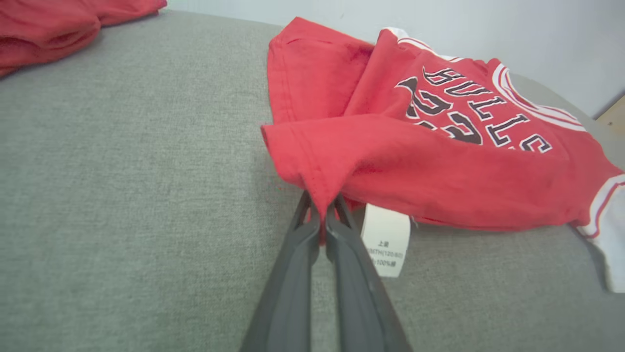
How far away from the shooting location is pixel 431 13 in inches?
22.32

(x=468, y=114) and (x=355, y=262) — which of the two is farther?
(x=468, y=114)

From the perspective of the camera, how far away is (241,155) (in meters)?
0.154

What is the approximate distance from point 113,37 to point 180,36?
60mm

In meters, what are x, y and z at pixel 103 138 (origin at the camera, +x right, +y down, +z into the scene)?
(-0.128, -0.029, 0.140)

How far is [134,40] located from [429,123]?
0.290 meters

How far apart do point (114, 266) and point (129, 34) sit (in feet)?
0.791

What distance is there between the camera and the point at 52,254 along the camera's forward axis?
0.102 meters

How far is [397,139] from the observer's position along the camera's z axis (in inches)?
5.25

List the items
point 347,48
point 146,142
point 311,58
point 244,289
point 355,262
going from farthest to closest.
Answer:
point 347,48 > point 311,58 > point 146,142 > point 244,289 > point 355,262

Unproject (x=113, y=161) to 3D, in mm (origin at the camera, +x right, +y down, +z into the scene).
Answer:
(-116, -14, 133)

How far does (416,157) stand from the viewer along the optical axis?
14.0 centimetres

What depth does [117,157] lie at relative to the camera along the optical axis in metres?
0.135

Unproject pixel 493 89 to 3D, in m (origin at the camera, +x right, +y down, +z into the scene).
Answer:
(0.244, -0.130, 0.312)

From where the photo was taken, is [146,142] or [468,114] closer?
[146,142]

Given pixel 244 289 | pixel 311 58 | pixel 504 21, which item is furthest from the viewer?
pixel 504 21

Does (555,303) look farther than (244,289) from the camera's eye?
Yes

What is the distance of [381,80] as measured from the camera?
0.229 meters

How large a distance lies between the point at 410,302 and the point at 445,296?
0.023 m

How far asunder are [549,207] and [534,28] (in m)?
0.787

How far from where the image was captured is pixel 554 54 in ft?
2.326

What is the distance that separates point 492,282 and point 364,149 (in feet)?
0.396

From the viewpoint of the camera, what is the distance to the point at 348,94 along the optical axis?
21.3cm
